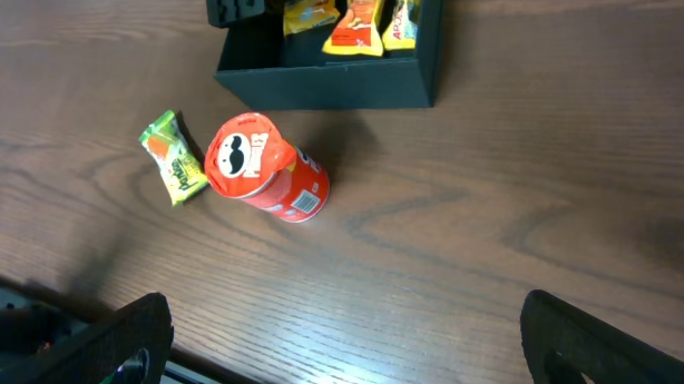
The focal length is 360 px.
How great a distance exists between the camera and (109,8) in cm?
59.2

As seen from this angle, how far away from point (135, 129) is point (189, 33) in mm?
153

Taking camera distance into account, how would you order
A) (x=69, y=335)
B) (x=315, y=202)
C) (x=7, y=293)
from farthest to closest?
(x=7, y=293)
(x=69, y=335)
(x=315, y=202)

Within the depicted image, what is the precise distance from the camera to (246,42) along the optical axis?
1.254 feet

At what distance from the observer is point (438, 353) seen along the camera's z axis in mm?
286

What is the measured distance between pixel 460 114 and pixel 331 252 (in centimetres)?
17.6

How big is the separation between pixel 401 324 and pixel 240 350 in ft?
0.52

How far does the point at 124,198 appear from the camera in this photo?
45.5 centimetres

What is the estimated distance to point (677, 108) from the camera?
0.900ft

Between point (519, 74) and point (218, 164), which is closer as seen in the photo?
point (218, 164)

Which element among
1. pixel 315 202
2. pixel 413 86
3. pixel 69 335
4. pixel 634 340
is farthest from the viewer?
pixel 69 335

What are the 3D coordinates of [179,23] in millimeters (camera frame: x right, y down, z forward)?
(-234, -243, 514)

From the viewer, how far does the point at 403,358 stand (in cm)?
29.4

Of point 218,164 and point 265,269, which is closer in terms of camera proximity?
point 218,164

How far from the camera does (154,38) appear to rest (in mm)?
526

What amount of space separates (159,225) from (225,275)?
0.12 m

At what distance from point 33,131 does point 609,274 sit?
0.77 meters

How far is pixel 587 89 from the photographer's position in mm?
301

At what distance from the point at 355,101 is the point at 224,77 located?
5.07 inches

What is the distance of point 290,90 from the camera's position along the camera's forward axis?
1.156ft

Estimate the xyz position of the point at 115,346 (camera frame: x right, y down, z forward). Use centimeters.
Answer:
(-4.6, 3.2, 7.3)

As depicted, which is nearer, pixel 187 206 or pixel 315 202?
pixel 315 202

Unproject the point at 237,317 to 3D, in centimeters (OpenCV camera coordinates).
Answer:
(-10.2, 12.3, 35.4)
